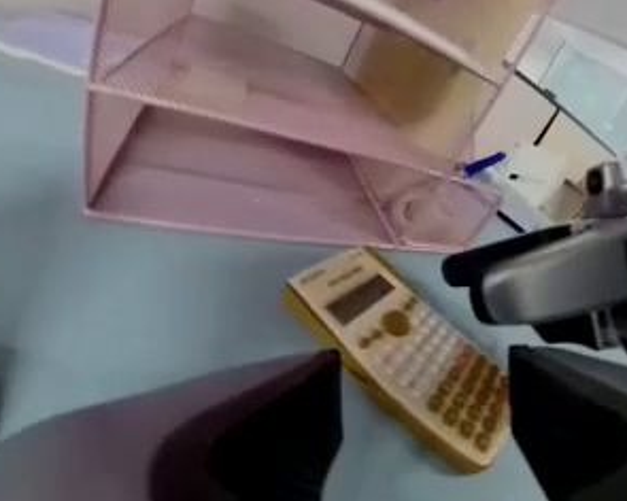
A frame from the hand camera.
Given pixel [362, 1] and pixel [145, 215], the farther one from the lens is pixel [145, 215].
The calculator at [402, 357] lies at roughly 0.17 metres from the camera.
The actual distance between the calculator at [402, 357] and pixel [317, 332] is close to 0.05 metres.
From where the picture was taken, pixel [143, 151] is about 0.26 metres away.
